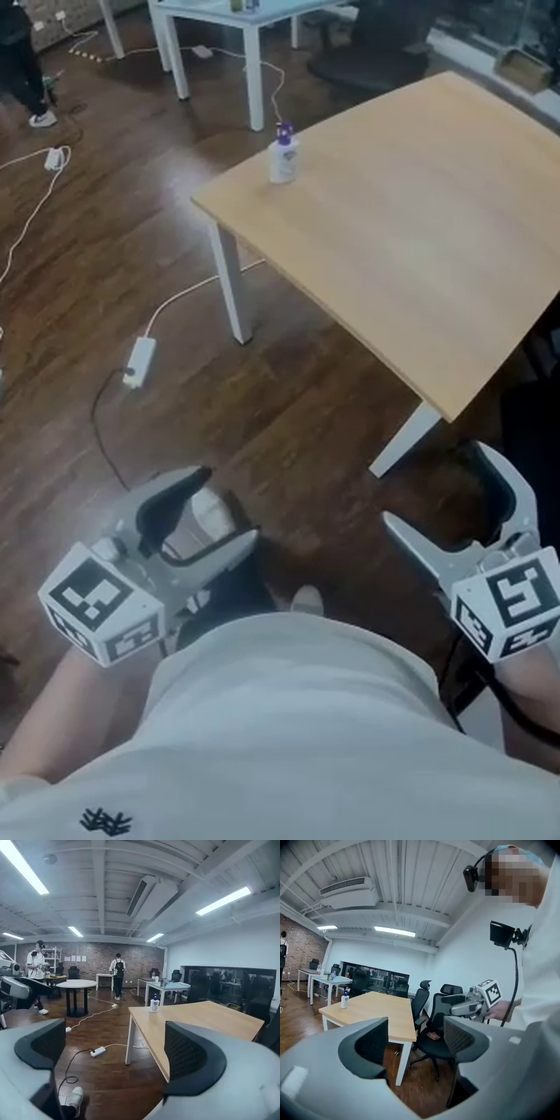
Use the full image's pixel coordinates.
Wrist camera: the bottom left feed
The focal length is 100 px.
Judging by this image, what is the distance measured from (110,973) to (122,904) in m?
2.740

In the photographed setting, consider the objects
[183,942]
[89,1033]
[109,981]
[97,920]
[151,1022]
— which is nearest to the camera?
[151,1022]

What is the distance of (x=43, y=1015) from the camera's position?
50.36 inches

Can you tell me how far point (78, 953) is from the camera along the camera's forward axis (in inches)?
139.66

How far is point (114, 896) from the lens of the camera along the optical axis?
166.5 cm

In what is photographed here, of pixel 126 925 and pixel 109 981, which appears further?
pixel 109 981

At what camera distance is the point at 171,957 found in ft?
13.279

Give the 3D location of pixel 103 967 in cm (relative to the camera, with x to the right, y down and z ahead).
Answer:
(-151.8, -51.5, 394.8)

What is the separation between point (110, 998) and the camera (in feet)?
9.630

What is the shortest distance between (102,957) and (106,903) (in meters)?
2.331

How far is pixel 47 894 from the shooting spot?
3.414 feet

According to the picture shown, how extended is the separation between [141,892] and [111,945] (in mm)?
2811

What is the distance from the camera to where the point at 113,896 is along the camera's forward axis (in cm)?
167.9

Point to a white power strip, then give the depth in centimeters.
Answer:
[99,1052], 88.6 centimeters

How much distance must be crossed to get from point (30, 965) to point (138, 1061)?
7.207 feet

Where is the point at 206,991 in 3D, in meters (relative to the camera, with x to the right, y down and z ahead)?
(1.120, 0.195, 1.602)

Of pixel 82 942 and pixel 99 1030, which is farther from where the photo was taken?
pixel 82 942

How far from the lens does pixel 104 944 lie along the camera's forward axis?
3812mm
